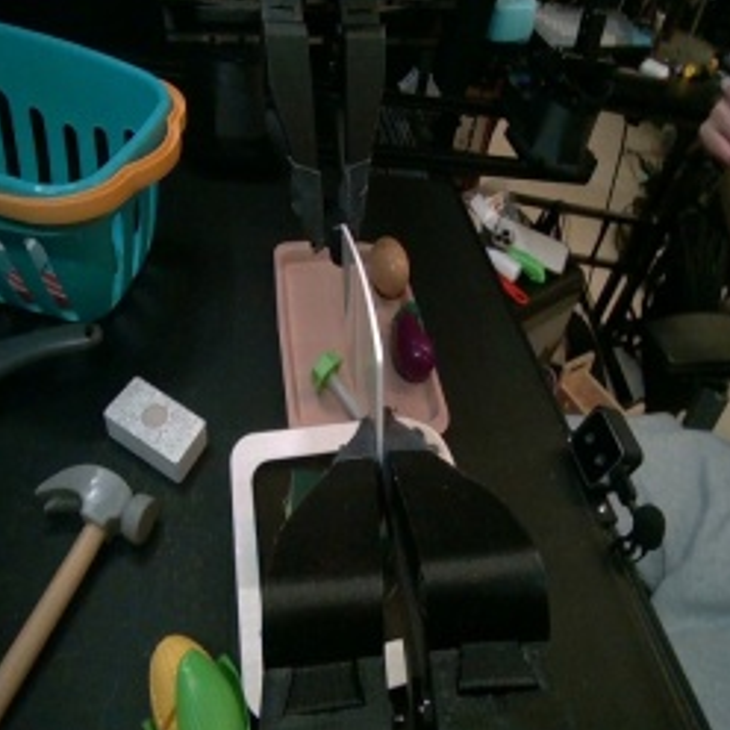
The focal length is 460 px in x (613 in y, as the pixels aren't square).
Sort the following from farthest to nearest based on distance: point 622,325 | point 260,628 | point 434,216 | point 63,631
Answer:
1. point 622,325
2. point 434,216
3. point 63,631
4. point 260,628

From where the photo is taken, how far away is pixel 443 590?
0.07 metres

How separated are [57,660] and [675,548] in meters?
0.64

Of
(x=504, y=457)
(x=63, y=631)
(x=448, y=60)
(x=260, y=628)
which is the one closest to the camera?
(x=260, y=628)

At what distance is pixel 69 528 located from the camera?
1.036ft

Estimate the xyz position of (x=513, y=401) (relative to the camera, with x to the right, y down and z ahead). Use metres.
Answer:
(0.155, 0.029, 0.477)

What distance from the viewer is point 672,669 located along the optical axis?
1.148 ft

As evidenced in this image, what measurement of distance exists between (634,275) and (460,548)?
1.72 meters

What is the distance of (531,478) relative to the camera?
0.43 m

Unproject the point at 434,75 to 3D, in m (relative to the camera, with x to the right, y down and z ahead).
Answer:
(0.130, -0.407, 0.860)

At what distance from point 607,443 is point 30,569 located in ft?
1.50

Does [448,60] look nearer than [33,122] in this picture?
No

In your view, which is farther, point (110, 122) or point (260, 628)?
point (110, 122)

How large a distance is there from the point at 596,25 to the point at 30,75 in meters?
0.74

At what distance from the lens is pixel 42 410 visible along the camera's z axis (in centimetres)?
36.0

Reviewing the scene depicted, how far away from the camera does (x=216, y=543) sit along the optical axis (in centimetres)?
33.2

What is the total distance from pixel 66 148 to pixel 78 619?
365 millimetres

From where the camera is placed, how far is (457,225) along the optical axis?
65.0 centimetres

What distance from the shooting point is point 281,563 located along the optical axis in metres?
0.08

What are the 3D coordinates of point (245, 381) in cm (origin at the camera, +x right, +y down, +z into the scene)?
(-10.9, 1.1, 41.9)

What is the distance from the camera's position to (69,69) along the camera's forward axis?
442mm

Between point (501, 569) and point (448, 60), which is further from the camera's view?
point (448, 60)

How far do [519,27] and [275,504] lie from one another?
2.932 ft
